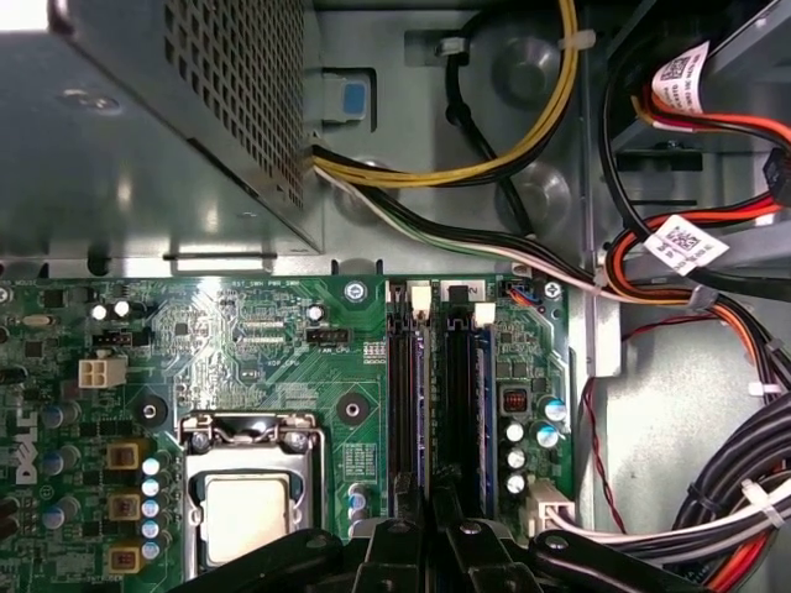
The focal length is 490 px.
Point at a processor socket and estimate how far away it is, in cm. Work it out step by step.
Location: (246, 520)
Edge pixels: (184, 496), (323, 491)
Span in pixels = sqrt((323 - 184)^2 + (496 - 491)^2) = 139 px
Real span ≈ 4.9 cm
Distance from the camera = focal length * real span / span in pixels = 490 * 4.9 / 139 = 17.3 cm
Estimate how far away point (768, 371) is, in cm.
14.2
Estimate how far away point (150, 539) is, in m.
0.173
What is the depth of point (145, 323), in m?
0.181
